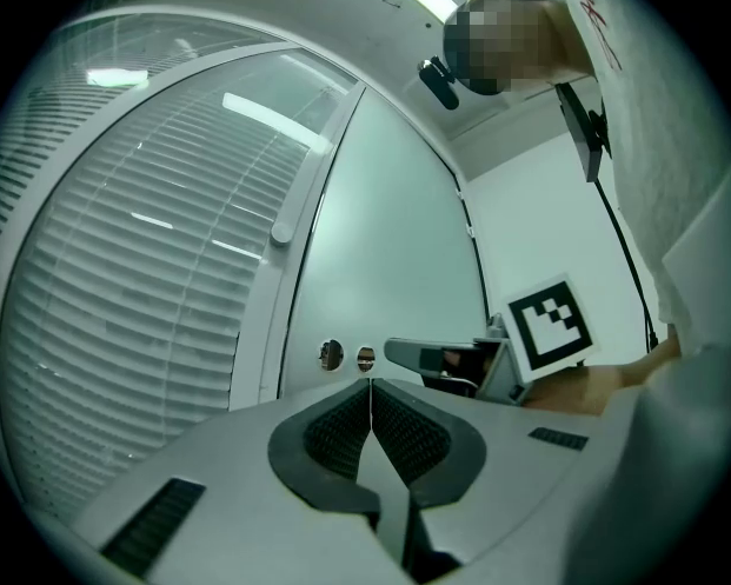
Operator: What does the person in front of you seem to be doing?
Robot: They seem to be holding up another gripper-like device with a square marker on it, perhaps to demonstrate or record a task.
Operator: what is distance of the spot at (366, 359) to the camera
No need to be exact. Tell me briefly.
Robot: 292 mm, roughly.
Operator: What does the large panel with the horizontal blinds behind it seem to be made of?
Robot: It seems to be made of clear glass.
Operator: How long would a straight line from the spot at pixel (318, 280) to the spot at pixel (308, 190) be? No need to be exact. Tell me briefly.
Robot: approx 165 mm
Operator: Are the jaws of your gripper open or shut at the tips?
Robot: Shut, or nearly so
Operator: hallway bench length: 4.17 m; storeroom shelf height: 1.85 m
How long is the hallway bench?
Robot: The hallway bench is 4.17 m long.
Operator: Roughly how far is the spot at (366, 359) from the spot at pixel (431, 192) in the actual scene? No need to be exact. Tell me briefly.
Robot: About 704 mm, straight-line.
